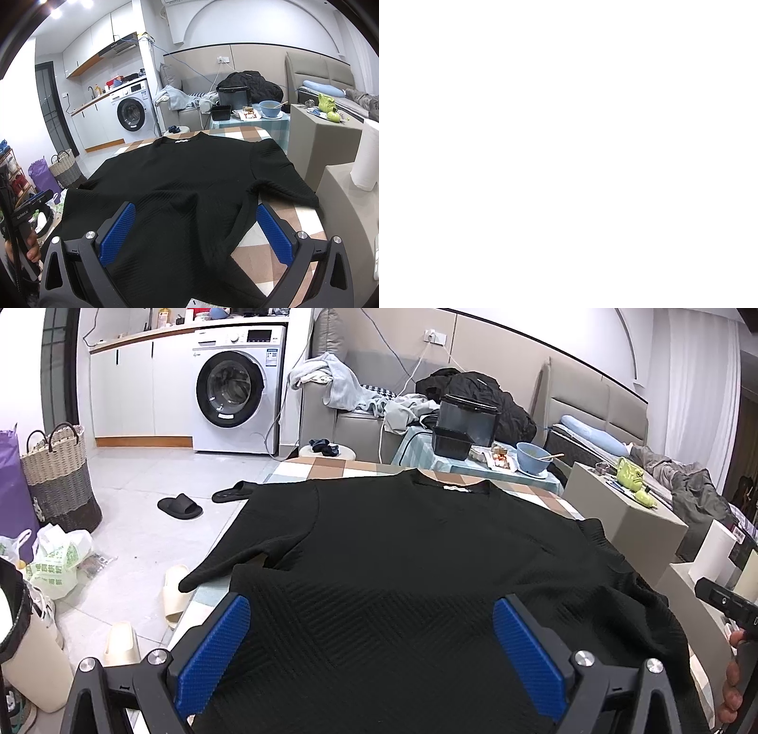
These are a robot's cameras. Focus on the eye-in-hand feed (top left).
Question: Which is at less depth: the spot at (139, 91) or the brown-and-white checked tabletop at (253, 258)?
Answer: The brown-and-white checked tabletop at (253, 258) is closest.

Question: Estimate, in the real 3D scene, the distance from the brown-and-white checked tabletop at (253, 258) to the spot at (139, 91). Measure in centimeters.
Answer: Somewhere around 209.1 centimeters.

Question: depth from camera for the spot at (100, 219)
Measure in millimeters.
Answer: It's about 236 millimeters away.

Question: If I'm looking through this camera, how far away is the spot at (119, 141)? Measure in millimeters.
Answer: Looks like 2297 millimeters.

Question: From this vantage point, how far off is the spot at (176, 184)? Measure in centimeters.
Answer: I'd estimate 31.9 centimeters.

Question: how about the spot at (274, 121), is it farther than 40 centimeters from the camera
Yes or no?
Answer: Yes.

